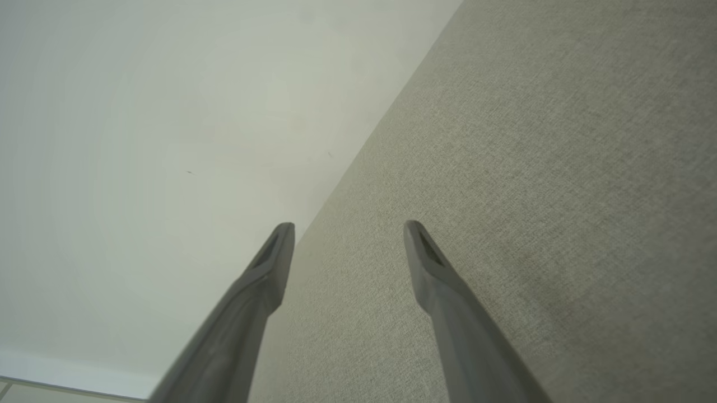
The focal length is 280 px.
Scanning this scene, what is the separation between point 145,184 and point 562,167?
75.8 cm

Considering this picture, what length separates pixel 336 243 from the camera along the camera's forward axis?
0.349m

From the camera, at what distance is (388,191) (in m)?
0.290

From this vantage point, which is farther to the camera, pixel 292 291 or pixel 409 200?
pixel 292 291

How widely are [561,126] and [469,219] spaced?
76mm

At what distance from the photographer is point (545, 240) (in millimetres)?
144

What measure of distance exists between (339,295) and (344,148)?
40.7cm

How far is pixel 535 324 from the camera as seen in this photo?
13.4 cm

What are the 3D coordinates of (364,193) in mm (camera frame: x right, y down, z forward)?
(6, -37, 335)

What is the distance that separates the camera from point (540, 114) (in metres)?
0.172

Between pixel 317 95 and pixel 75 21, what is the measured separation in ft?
1.394

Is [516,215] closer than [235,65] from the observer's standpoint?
Yes

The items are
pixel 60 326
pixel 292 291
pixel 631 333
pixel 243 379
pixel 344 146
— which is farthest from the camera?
pixel 60 326

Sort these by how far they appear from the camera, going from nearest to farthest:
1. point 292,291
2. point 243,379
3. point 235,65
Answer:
point 243,379
point 292,291
point 235,65

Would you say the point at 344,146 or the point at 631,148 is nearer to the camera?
the point at 631,148

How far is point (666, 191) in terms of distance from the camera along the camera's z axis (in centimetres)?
11.0

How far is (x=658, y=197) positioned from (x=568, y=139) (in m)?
0.055

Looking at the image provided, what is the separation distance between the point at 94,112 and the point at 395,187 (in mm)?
629

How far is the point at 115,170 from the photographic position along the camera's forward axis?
1.901 feet

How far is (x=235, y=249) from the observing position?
74.1 cm

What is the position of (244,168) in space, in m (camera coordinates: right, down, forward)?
(-0.262, -0.125, 0.614)

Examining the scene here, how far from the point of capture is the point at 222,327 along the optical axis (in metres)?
0.068

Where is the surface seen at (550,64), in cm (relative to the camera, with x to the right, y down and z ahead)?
(13.0, -10.9, 18.0)
